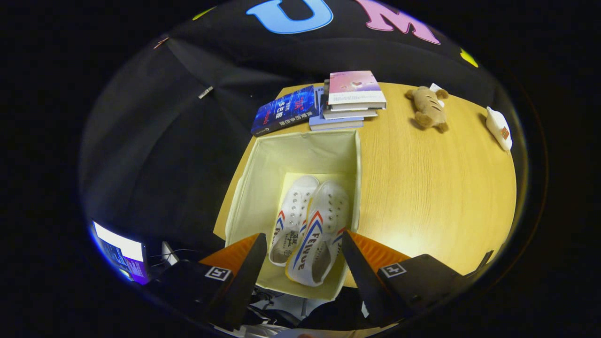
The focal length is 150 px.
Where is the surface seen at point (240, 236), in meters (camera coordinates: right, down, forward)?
(-0.115, 0.127, 0.239)

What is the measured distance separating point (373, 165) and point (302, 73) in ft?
2.09

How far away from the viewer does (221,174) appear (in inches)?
31.38

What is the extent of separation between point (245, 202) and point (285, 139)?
0.485 ft

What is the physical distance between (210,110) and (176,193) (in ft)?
1.85

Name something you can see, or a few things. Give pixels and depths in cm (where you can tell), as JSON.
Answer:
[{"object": "books", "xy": [324, 105], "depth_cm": 42.4}, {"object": "storage box", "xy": [300, 150], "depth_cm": 29.9}, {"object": "table", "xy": [423, 187], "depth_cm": 29.1}, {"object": "plush toy", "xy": [427, 109]}]

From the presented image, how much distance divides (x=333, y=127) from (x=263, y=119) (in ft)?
0.86

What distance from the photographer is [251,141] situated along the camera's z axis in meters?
0.56

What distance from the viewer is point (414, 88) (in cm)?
42.8

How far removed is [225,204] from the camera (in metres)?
0.46

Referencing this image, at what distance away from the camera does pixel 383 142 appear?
37.9 cm

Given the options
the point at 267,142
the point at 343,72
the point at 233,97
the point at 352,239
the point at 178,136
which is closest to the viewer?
the point at 352,239

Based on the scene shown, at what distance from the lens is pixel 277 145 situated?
0.29 meters

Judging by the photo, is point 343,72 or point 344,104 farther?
point 343,72

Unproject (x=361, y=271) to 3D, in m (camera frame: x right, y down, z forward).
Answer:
(0.042, 0.081, 0.087)

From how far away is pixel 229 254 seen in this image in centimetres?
9.6

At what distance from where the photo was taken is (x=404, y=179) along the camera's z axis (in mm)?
319

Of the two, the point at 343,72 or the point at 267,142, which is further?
the point at 343,72
